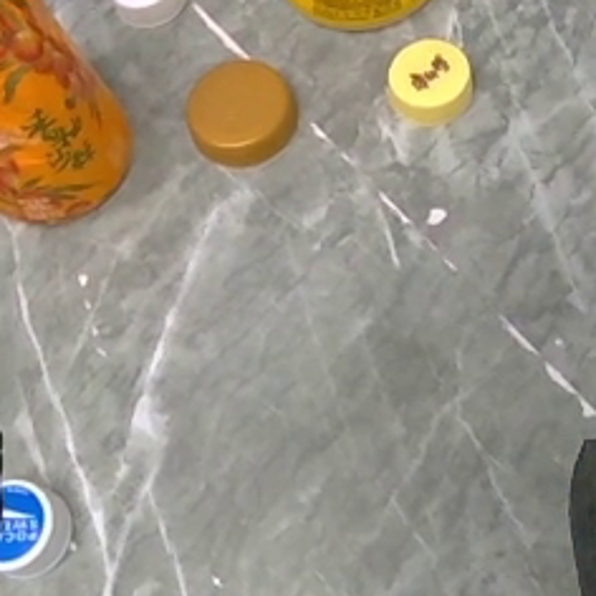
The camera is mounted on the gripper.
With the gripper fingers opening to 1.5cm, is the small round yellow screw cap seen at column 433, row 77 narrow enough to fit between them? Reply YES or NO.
NO
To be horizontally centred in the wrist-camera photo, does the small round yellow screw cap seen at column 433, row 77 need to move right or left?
left
